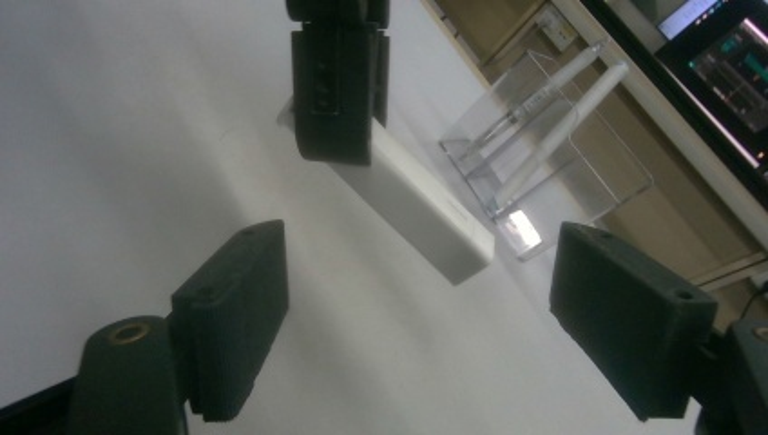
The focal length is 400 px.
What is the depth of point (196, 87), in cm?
21.4
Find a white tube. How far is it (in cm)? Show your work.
Pixel: (614, 75)
Edges: (496, 203), (624, 62)
Size in the image = sqrt((624 - 496)^2 + (203 - 62)^2) = 190 px
Real size: about 14.2 cm
Depth = focal length * real size / size in the image = 400 * 14.2 / 190 = 29.9 cm
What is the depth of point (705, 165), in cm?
120.3
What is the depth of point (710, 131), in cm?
120.4
